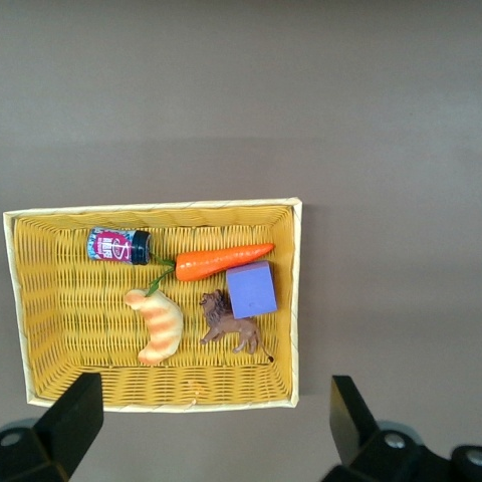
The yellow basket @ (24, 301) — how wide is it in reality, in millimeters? Around 383 millimeters.
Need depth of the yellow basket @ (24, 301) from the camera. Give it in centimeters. Around 53.4 centimeters.
